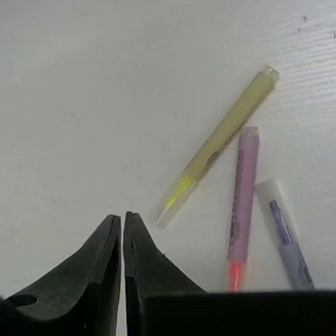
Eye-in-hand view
The forward offset of the pink pen at (243, 204) from the gripper's fingertips along the approach axis is 5.7 cm.
In camera coordinates, the yellow stick at (218, 141) has a depth of 24.5 cm.
The lateral shift required before the jaws line up with the yellow stick at (218, 141) is 5.4 cm to the right.
